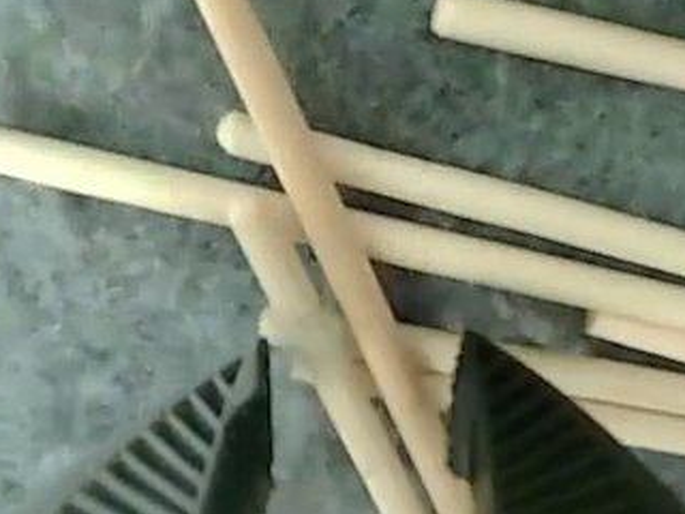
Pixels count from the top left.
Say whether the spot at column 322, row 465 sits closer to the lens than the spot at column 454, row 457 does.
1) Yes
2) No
2
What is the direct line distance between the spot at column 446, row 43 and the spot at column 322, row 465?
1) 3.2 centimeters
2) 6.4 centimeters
2
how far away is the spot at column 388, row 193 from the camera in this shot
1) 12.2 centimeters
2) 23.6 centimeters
1
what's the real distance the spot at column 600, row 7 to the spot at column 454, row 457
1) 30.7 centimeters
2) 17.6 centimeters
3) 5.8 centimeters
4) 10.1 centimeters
3
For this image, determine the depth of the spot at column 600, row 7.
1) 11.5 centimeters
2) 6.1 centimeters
1
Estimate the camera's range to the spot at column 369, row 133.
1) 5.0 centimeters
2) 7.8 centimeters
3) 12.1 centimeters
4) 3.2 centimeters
3
